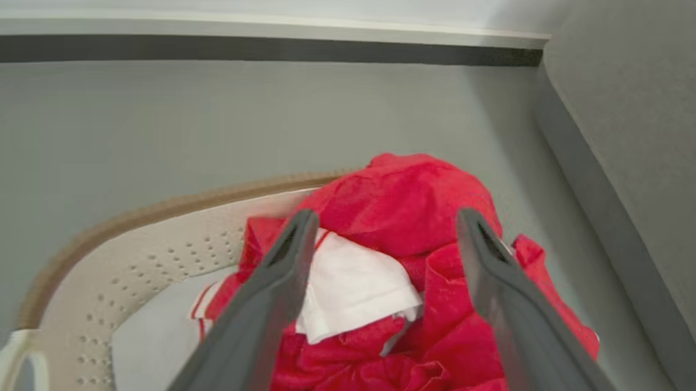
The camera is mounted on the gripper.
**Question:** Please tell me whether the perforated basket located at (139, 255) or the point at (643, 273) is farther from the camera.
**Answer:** The point at (643, 273), it's more distant.

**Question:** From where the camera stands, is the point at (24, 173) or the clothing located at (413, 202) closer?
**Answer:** Closer: the clothing located at (413, 202)

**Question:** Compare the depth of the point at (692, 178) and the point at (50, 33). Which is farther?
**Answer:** The point at (50, 33), by depth.

